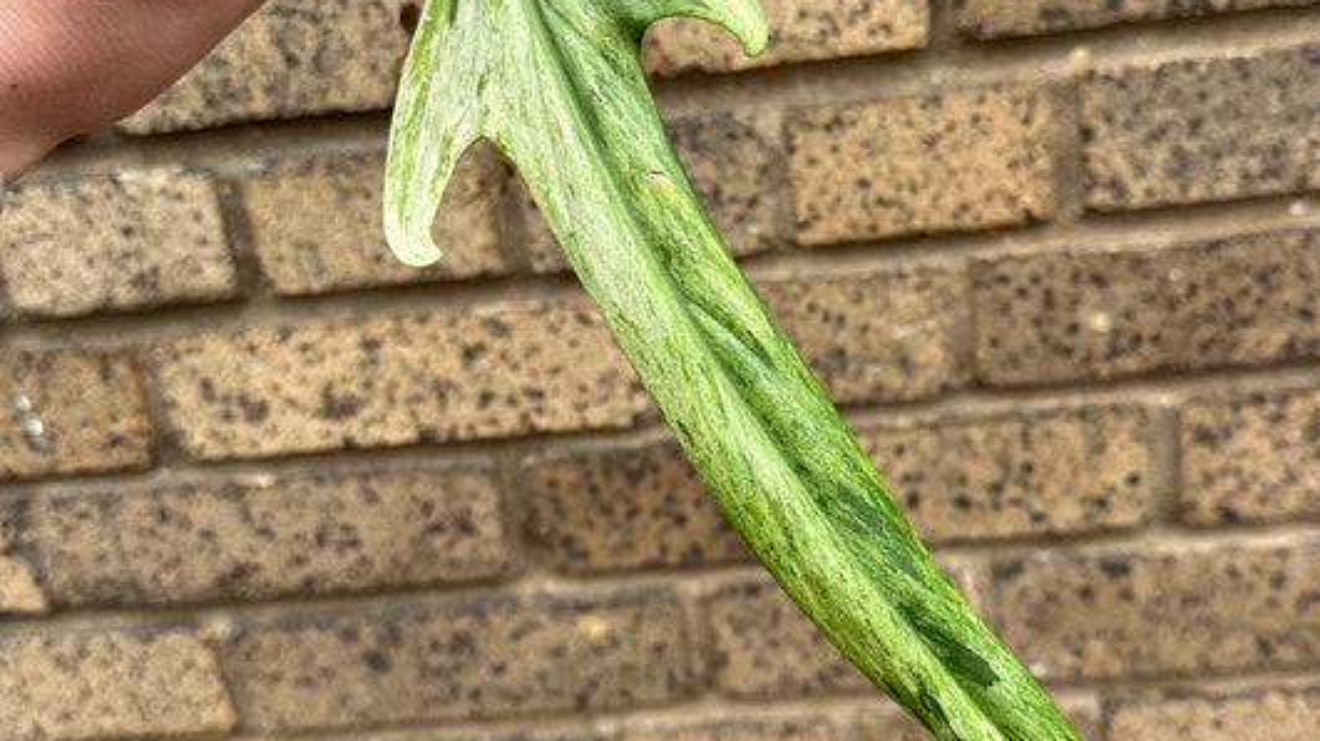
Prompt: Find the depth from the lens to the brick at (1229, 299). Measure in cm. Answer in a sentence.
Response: The camera is separated from the brick at (1229, 299) by 85.3 cm.

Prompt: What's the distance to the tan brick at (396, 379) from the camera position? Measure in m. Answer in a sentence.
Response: Measured from the camera, the tan brick at (396, 379) is 0.873 m away.

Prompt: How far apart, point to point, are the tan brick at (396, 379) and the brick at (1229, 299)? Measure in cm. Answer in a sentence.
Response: Going straight from the tan brick at (396, 379) to the brick at (1229, 299) covers 34.5 cm.

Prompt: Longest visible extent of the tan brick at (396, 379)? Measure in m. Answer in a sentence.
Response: The span of the tan brick at (396, 379) along its longest direction is 0.196 m.

